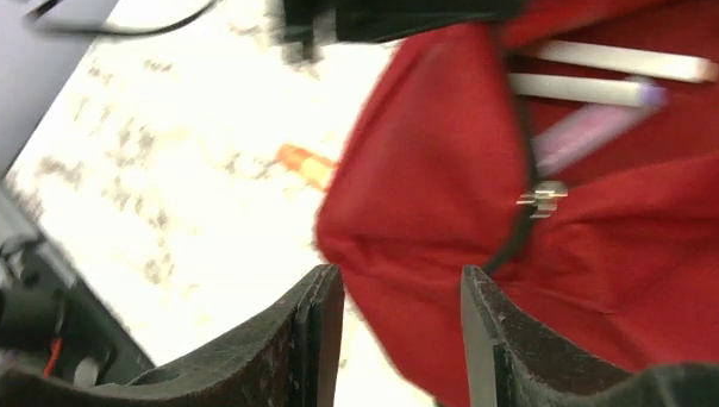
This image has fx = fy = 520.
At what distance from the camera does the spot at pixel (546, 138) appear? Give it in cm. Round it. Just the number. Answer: 28
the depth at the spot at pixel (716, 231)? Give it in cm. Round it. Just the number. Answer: 19
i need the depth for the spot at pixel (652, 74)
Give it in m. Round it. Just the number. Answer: 0.26
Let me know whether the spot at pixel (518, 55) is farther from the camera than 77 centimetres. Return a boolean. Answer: False
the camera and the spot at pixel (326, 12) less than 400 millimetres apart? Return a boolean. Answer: True
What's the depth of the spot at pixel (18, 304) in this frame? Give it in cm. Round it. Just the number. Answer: 51
